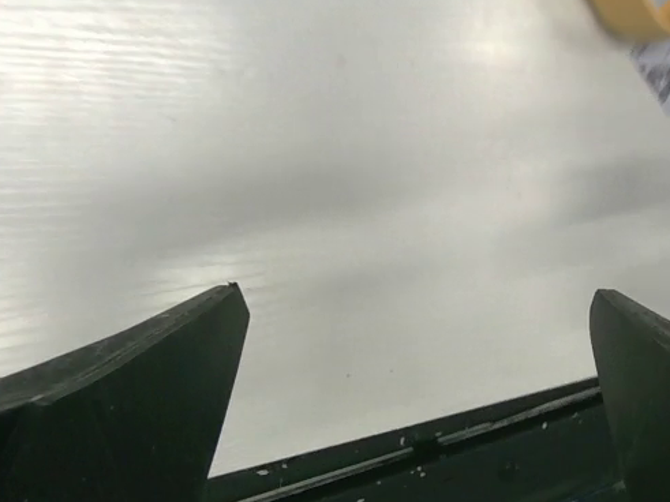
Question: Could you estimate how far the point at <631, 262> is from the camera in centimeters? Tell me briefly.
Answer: Estimated at 35.8 centimeters.

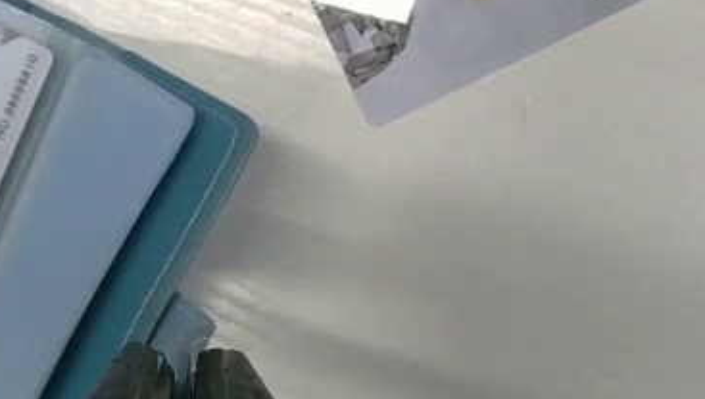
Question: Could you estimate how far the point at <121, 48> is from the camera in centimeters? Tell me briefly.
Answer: Estimated at 22.8 centimeters.

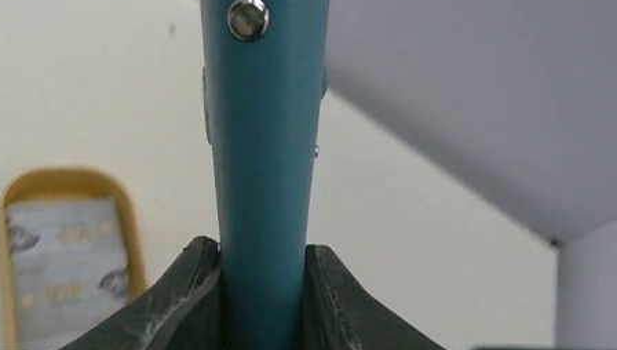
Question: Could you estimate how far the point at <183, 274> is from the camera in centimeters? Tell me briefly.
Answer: Estimated at 10.8 centimeters.

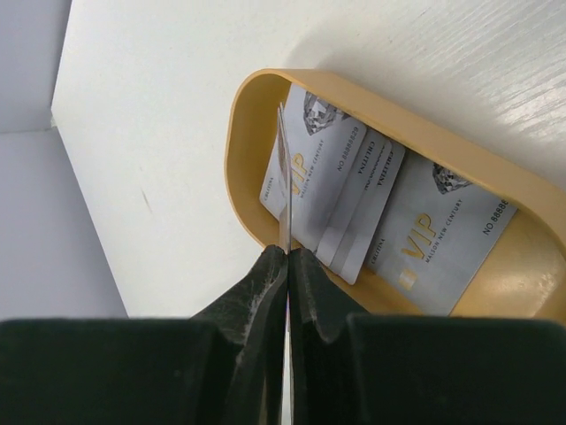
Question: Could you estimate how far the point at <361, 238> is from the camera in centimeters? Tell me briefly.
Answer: Estimated at 20.3 centimeters.

